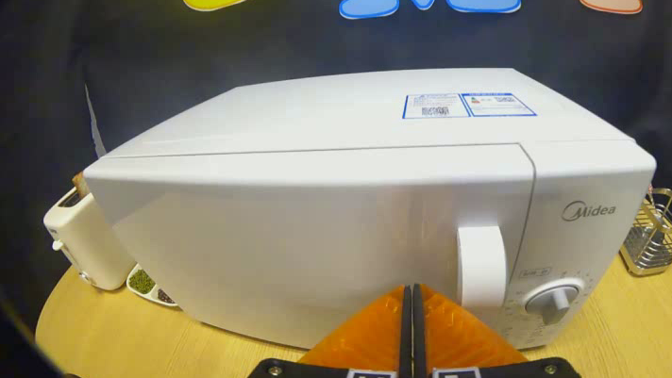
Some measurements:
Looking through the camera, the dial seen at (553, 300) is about 14.0 centimeters away.
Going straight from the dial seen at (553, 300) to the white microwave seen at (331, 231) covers 13.9 centimeters.
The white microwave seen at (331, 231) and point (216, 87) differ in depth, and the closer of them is the white microwave seen at (331, 231).
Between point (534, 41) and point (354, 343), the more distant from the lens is point (534, 41).
